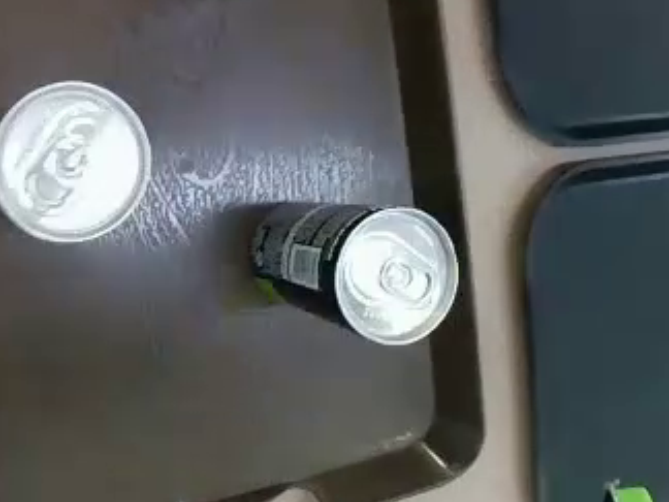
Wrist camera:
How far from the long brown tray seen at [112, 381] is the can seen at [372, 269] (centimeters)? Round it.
Approximately 16 centimeters.
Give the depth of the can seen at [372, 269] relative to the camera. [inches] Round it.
11 inches or so.
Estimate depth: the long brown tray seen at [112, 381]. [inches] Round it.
Depth: 14 inches.
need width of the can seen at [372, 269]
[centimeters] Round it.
About 5 centimeters.
